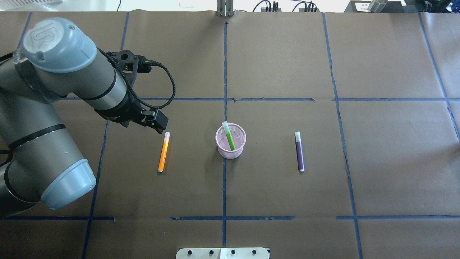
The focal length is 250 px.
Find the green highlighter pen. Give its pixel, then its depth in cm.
(225, 125), 75.2 cm
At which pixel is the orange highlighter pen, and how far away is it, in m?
(166, 137), 0.841 m
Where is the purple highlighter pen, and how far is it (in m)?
(300, 154), 0.818 m
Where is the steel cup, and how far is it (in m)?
(375, 6), 1.072 m
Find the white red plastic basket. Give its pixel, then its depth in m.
(5, 5), 1.141 m
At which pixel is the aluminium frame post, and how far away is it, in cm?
(225, 8), 99.2 cm
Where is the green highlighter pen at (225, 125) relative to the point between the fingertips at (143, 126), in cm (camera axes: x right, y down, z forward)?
20.0, -0.6, 12.7
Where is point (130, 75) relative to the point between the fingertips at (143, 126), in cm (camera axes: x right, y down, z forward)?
2.6, -9.6, -14.7
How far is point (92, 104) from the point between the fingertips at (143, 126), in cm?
19.7
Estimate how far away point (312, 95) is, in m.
0.905
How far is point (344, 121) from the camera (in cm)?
86.8
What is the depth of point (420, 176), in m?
0.806
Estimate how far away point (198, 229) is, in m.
0.741
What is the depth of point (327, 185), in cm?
79.4
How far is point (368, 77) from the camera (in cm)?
93.7
